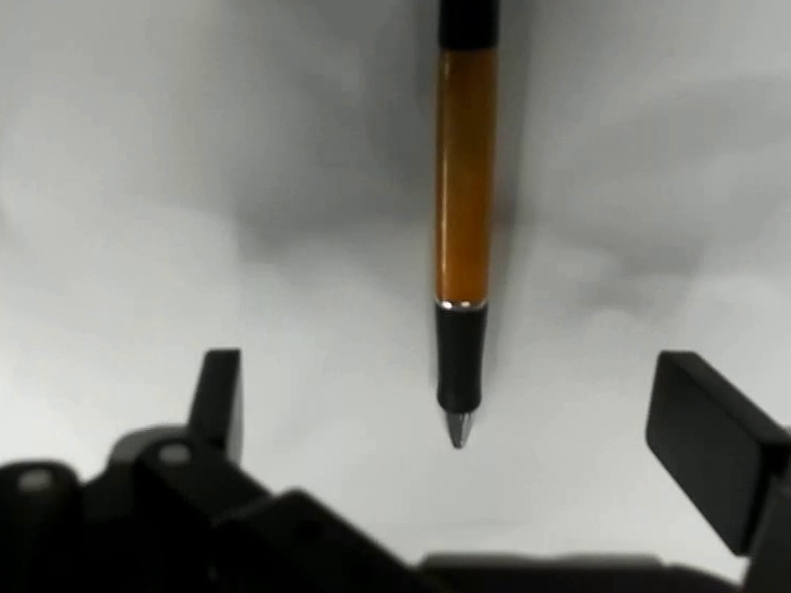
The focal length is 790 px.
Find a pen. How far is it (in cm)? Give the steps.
Pixel: (467, 173)
Endpoints: (436, 176), (493, 178)
Apparent size = sqrt((493 - 436)**2 + (178 - 176)**2) = 57 px
True size ~ 1.3 cm
Depth = focal length * true size / apparent size = 790 * 1.3 / 57 = 18.0 cm
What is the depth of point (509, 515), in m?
0.243
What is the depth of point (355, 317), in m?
0.213
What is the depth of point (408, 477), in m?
0.241
